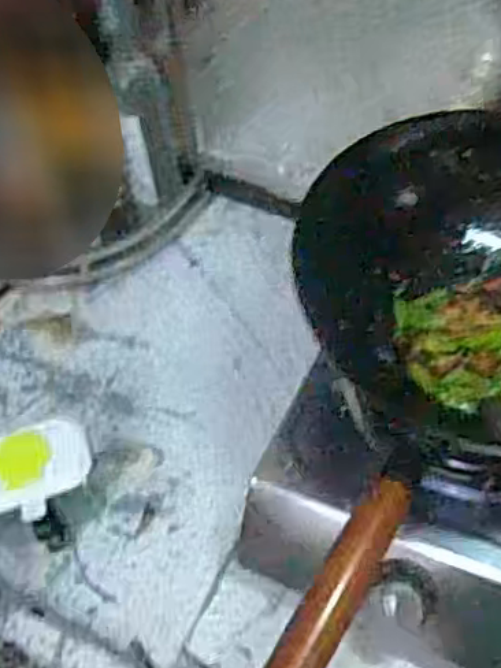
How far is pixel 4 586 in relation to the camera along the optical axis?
737 mm

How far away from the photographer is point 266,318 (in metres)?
0.912

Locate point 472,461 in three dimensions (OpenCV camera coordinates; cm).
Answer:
(18.0, 10.4, 63.3)

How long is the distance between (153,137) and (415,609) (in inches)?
23.10

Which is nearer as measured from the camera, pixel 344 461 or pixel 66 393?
pixel 344 461

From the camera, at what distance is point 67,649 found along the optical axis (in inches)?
27.39

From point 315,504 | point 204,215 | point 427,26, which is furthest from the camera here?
point 204,215

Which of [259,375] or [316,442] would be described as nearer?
[316,442]

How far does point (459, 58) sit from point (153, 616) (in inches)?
23.34

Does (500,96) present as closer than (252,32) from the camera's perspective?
Yes

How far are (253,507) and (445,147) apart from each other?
1.136 ft

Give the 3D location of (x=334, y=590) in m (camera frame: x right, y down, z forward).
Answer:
(0.050, 0.151, 0.459)

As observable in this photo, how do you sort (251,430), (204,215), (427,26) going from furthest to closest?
(204,215)
(251,430)
(427,26)

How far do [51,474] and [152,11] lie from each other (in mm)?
471

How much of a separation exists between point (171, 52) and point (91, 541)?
0.512 meters

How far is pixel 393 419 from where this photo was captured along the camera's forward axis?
665mm

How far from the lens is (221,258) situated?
3.183 ft

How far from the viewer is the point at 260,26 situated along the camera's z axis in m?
0.825

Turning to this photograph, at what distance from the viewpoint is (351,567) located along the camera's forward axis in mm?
466

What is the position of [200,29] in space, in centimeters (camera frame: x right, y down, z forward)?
(-5.1, -31.9, 84.1)

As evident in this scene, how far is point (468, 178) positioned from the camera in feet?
2.205

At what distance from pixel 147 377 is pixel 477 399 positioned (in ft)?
1.268

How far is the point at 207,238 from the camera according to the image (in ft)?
3.249
